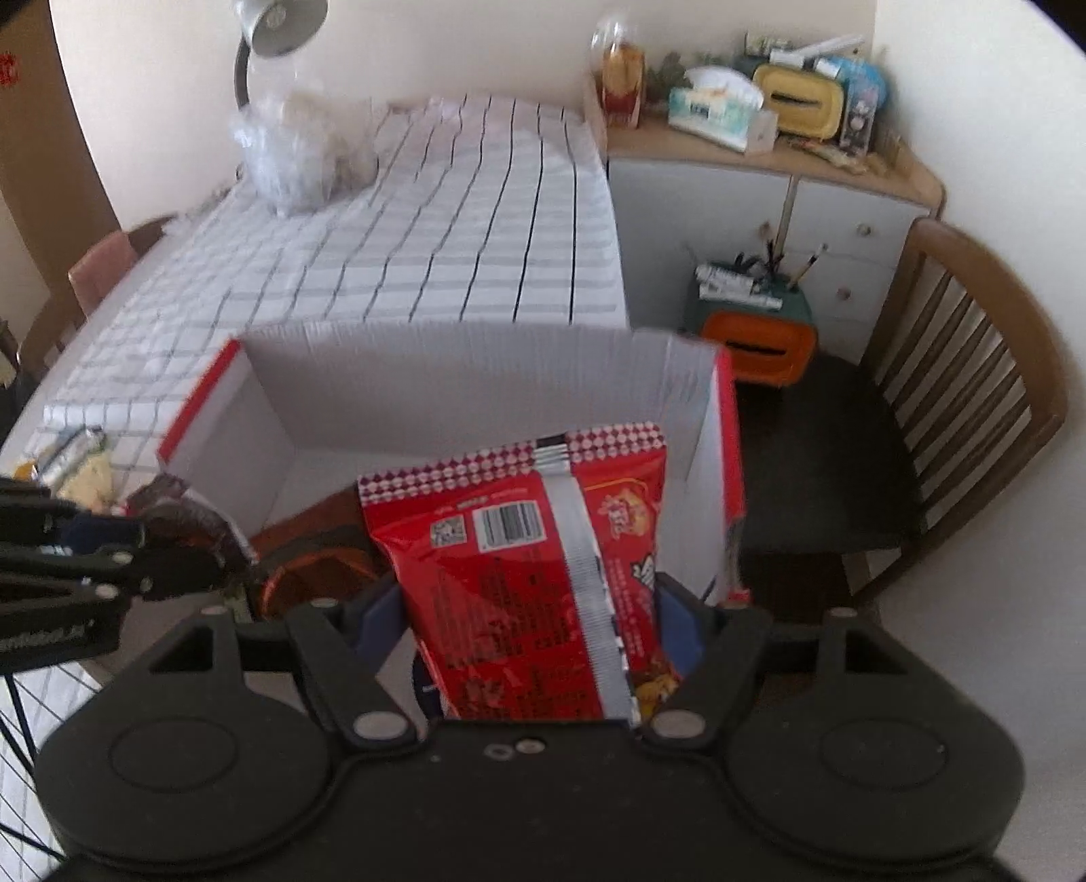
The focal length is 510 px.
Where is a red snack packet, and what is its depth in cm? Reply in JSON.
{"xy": [522, 552], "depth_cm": 12.9}
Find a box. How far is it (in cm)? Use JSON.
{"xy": [296, 412], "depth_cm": 31.0}
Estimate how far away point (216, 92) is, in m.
0.717
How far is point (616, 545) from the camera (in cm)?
12.9
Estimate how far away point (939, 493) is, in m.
0.591
